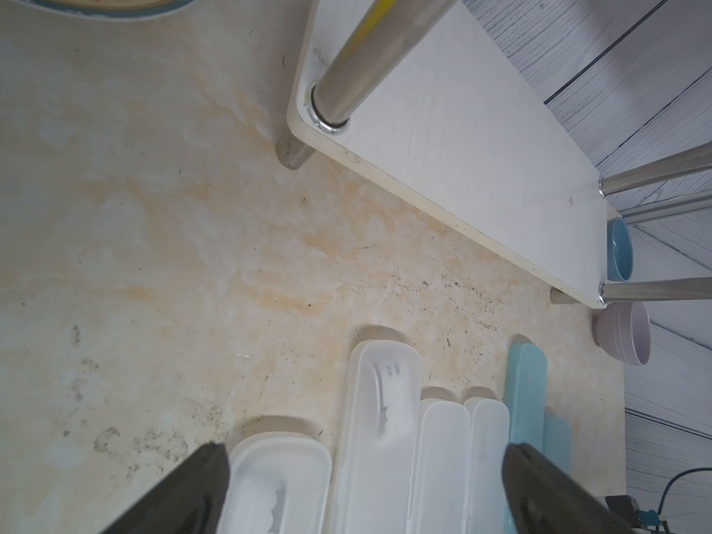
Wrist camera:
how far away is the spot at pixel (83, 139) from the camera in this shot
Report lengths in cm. About 17.3 cm.
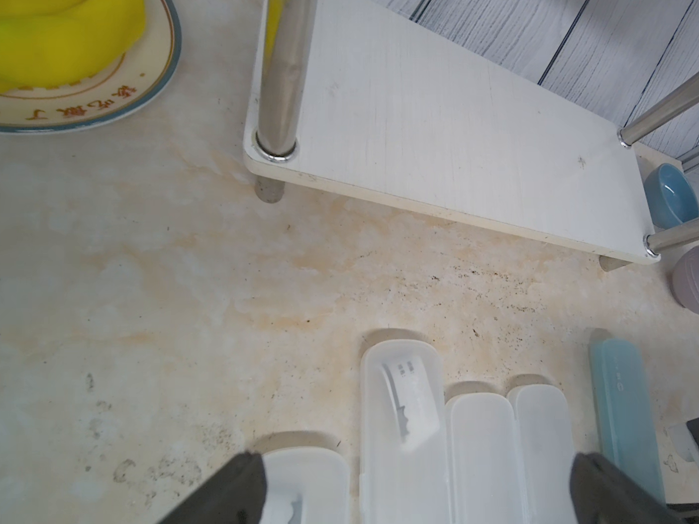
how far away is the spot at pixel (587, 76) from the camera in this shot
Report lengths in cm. About 49.7 cm.
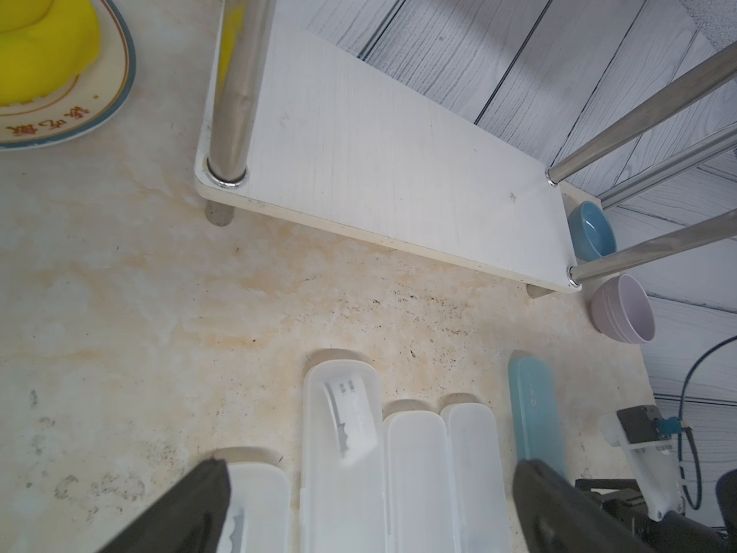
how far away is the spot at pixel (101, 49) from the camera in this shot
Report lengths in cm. About 25.8 cm.
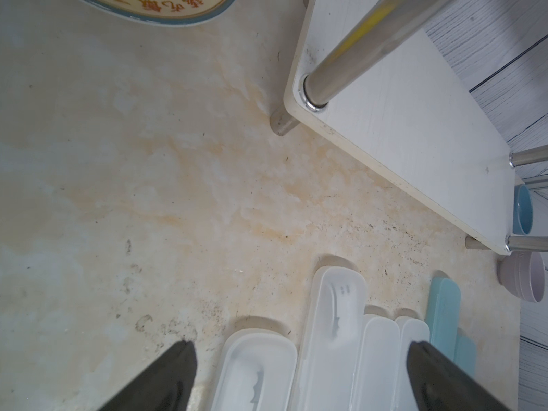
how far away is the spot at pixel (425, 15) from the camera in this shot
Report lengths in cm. About 11.5 cm.
